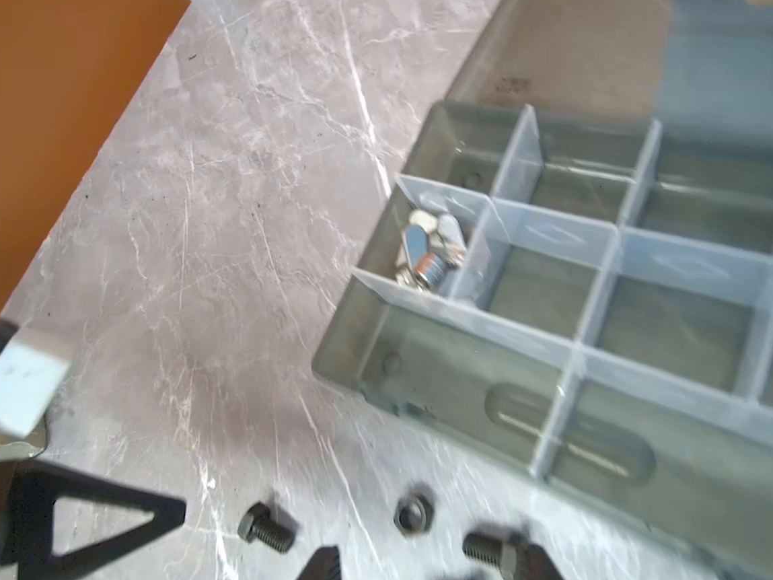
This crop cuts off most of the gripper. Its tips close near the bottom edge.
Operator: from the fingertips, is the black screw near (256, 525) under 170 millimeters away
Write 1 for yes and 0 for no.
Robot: 0
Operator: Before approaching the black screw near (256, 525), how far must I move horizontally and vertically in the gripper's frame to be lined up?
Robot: 109 millimeters left, then 163 millimeters down
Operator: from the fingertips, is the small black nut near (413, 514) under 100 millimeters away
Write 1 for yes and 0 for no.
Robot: 0
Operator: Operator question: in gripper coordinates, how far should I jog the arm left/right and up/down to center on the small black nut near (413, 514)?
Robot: 6 millimeters left, then 140 millimeters down
